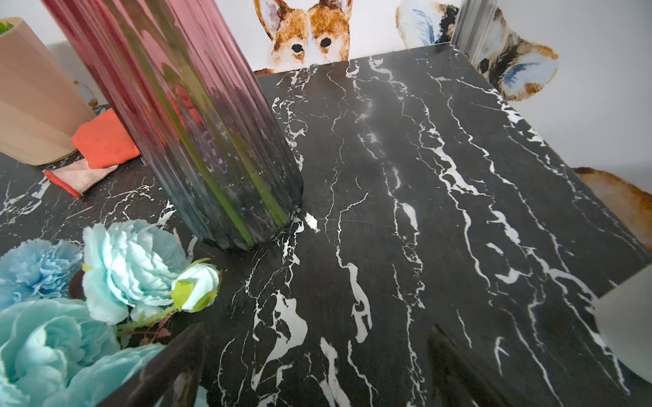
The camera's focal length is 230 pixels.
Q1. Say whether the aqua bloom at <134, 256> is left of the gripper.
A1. Yep

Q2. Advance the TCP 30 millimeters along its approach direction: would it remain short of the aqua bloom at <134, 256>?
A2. Yep

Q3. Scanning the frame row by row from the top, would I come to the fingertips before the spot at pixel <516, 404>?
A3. Yep.

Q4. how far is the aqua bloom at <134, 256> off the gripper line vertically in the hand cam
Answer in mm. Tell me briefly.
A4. Move 2 millimeters up.

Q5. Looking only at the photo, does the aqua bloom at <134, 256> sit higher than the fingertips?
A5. Yep.

